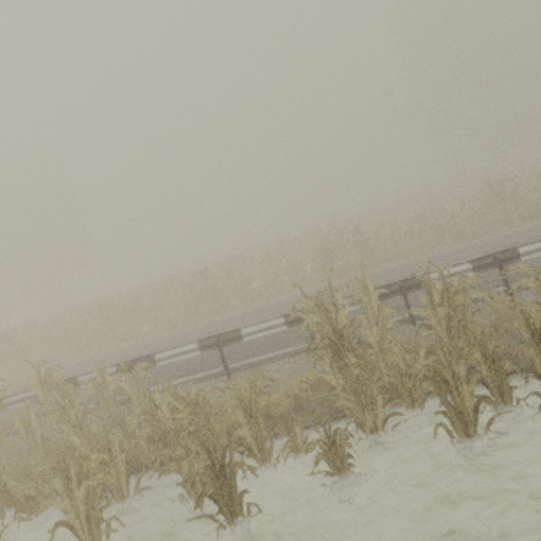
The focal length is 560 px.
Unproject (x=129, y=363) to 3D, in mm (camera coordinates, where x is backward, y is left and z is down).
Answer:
(-12955, 3271, 2062)

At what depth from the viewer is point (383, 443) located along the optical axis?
869cm

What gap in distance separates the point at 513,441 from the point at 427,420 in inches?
45.9

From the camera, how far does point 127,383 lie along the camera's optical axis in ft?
35.3

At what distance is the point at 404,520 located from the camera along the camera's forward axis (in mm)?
7323

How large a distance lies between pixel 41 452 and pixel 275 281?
50.6 ft

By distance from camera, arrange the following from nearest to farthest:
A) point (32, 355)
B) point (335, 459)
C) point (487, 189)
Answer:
point (335, 459), point (487, 189), point (32, 355)

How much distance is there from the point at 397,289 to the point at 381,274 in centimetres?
601

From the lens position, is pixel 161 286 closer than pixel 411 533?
No

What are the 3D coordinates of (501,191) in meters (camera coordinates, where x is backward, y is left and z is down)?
(-21.32, -8.33, -3.04)

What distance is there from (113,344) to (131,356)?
5.77 m

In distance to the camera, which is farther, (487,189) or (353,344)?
(487,189)

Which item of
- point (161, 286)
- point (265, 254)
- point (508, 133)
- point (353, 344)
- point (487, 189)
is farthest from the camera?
point (508, 133)

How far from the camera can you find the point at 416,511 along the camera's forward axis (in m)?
7.42

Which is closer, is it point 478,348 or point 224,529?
point 224,529

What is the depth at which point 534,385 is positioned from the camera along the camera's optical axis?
29.1 ft

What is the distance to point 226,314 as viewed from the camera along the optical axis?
21143 millimetres

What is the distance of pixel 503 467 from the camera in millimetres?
7819

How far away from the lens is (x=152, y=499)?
9.23 metres
